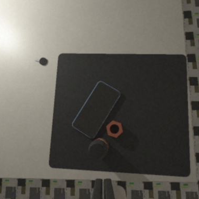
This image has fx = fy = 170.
aim check on the bottle at [98, 148], tolerance 1.9 inches

no

Is the phone at [96, 109] located on the left relative to the gripper in this image?

yes

What distance is the bottle at [98, 148] from the camera at?

about 14.0 inches

Check: the nut at [110, 133] lies to the left of the end effector?

no

